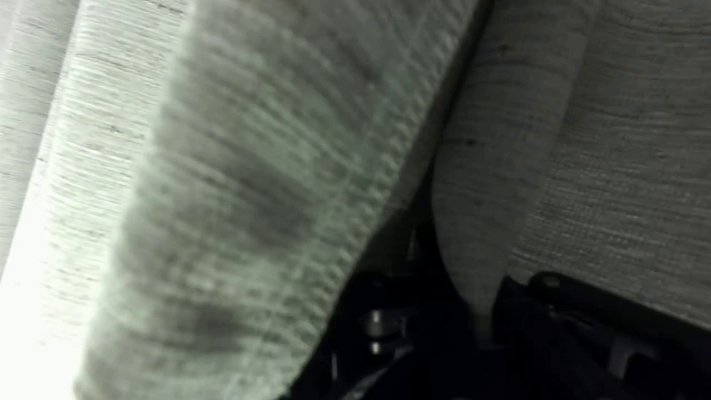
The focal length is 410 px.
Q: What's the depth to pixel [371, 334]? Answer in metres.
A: 0.121 metres
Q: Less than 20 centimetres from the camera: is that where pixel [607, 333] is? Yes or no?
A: yes
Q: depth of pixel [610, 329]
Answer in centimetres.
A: 10.4 centimetres
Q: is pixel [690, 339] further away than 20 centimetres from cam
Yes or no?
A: no
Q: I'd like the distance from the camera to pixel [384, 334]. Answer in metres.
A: 0.122 metres
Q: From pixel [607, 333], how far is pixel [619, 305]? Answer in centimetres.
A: 0.9 centimetres
